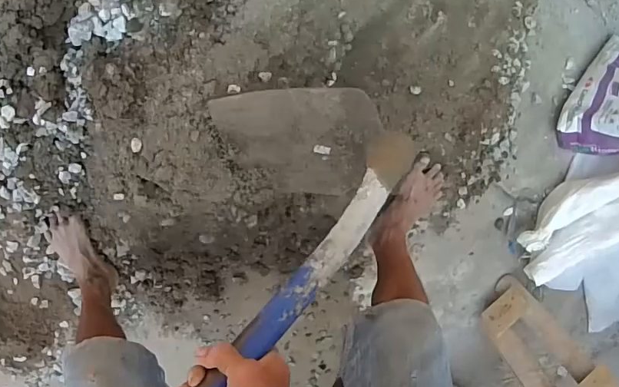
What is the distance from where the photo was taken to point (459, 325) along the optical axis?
1.232 m

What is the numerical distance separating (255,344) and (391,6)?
73.8cm

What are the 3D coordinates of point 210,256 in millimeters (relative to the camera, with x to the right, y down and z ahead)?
(-207, 130, 960)

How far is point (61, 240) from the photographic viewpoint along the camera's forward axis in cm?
87.5

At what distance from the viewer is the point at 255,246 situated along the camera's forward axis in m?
0.969

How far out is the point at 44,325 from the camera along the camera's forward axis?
0.950 m

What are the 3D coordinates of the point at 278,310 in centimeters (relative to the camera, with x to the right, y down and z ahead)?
(-2.8, 10.8, 42.6)

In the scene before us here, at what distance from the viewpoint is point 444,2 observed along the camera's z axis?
91.4cm

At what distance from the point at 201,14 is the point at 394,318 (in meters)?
0.553

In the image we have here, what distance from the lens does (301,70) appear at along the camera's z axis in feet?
2.675

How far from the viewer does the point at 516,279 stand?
1.196 m

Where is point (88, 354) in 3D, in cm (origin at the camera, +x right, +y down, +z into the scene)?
(-30.3, 21.4, 56.6)

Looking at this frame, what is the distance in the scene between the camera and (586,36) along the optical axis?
1.019m

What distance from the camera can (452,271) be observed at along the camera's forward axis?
117.3 centimetres
